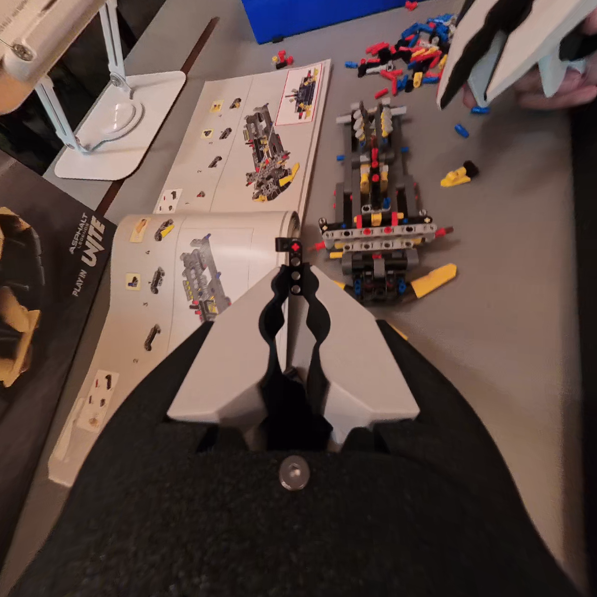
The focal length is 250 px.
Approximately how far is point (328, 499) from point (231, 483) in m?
0.018

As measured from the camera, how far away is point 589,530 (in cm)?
14.1

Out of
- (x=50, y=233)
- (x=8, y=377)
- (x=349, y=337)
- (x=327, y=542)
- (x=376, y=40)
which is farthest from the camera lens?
(x=376, y=40)

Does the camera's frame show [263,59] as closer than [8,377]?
No

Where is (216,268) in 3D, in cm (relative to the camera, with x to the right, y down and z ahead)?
(-7.5, -2.8, 23.0)

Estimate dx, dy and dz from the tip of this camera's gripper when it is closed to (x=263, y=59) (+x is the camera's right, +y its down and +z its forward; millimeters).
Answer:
(-53, -344, 223)

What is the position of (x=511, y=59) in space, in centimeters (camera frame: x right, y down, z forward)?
(11.7, -13.2, 13.8)

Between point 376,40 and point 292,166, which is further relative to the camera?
point 376,40

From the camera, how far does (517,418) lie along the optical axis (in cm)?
16.8

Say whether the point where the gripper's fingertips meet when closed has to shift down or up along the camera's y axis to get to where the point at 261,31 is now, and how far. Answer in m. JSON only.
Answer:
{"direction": "up", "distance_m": 0.385}

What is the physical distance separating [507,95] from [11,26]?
0.474 m

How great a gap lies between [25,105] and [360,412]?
2.869 meters

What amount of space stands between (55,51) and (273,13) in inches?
11.05

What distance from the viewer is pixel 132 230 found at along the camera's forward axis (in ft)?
0.851

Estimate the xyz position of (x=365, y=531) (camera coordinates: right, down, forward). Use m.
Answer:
(0.011, 0.040, 0.042)

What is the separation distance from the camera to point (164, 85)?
1.332 ft

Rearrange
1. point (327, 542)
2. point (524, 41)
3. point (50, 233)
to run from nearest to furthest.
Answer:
1. point (327, 542)
2. point (524, 41)
3. point (50, 233)

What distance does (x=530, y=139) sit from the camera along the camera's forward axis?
235 millimetres

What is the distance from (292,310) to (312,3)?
431 millimetres

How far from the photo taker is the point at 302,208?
10.31 inches

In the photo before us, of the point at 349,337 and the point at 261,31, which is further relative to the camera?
the point at 261,31

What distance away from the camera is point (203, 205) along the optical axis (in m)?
0.292

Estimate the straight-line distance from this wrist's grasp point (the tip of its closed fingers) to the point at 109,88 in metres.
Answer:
0.563

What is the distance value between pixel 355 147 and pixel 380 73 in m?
0.120

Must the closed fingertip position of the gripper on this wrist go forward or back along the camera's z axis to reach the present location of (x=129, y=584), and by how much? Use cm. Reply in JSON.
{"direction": "back", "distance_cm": 11.5}

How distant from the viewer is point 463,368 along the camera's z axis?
0.184 m

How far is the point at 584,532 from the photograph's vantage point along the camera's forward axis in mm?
143
